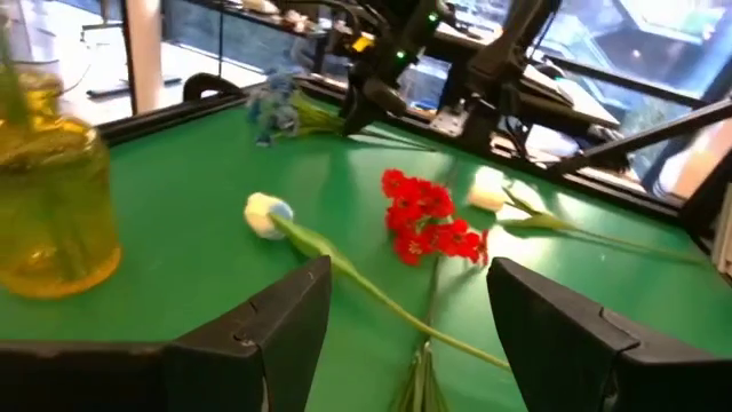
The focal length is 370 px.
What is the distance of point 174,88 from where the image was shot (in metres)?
2.748

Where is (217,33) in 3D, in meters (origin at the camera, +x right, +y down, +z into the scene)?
(-1.379, -1.602, 3.345)

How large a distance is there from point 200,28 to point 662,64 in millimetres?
3850

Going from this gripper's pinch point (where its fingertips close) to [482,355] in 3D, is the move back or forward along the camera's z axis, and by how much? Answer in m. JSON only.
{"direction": "forward", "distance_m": 0.158}

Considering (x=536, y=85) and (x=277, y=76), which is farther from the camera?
(x=536, y=85)

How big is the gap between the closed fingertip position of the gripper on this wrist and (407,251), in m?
0.237

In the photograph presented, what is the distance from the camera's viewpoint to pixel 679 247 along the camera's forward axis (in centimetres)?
52.6

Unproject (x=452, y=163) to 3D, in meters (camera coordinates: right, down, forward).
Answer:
(0.130, -0.073, 0.581)

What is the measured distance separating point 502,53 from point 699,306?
1.369 ft

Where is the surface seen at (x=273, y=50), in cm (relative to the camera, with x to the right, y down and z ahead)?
(-85.8, -142.7, 331.2)

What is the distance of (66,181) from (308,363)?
197 mm

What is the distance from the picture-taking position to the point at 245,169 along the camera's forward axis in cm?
41.4

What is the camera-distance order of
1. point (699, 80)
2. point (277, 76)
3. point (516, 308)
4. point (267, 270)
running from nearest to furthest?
1. point (516, 308)
2. point (267, 270)
3. point (277, 76)
4. point (699, 80)

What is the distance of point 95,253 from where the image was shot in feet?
0.770

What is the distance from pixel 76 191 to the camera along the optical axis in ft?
0.679

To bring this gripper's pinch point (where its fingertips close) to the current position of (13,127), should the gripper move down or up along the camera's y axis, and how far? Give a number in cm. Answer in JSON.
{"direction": "up", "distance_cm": 6.1}

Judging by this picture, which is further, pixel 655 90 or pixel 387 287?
pixel 655 90

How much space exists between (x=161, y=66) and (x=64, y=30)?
2.114 metres

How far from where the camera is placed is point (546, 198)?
0.552 metres

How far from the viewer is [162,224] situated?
30.9cm

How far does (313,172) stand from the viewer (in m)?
0.448

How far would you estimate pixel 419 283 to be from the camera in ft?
1.070

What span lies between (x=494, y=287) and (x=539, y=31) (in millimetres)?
589

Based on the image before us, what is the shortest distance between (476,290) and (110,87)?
301.1 cm

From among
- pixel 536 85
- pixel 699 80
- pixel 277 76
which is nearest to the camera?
pixel 277 76

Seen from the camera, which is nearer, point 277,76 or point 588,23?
point 277,76

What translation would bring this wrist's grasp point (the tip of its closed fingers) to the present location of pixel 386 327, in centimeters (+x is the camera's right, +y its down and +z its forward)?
(0.2, 6.9, 16.8)
